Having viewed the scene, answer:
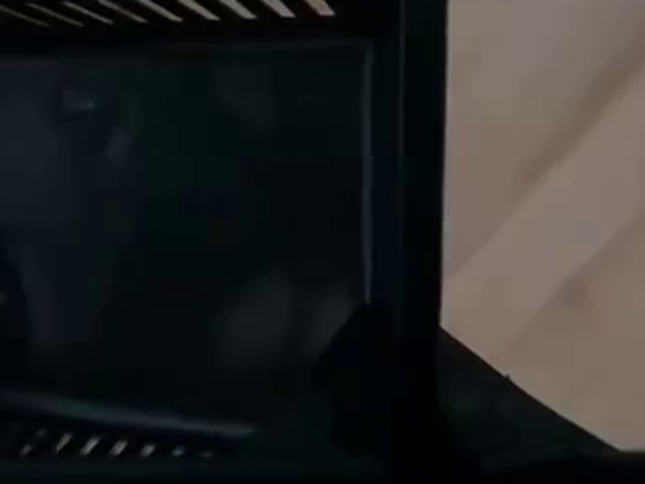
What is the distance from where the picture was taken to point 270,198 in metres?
0.220

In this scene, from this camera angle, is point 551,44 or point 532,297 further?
point 532,297

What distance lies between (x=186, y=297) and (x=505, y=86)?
0.181 metres

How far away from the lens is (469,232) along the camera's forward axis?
31.5cm

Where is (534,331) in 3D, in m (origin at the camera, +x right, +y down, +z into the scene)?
(0.113, 0.047, 0.325)

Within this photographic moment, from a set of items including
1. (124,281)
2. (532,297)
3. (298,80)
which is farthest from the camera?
(532,297)

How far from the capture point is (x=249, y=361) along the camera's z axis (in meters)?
0.236

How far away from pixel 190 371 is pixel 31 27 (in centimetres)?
13.4

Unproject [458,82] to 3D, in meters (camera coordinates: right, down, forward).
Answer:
(0.066, -0.078, 0.297)

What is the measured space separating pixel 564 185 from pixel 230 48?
0.185 m

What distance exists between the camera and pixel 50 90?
0.727ft

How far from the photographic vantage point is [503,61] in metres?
0.293

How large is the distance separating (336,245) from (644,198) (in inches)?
7.03

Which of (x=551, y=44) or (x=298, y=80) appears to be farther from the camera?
(x=551, y=44)

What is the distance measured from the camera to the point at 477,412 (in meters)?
0.067

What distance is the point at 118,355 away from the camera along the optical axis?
24.5 centimetres

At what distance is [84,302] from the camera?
9.54 inches

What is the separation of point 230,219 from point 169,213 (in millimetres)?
23

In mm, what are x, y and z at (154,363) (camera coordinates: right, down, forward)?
(-66, 48, 243)

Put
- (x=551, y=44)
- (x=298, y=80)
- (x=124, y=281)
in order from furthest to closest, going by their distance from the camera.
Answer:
(x=551, y=44) → (x=124, y=281) → (x=298, y=80)

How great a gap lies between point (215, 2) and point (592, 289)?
0.241 m

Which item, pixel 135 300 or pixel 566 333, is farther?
pixel 566 333

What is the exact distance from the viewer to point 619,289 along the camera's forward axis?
316 millimetres
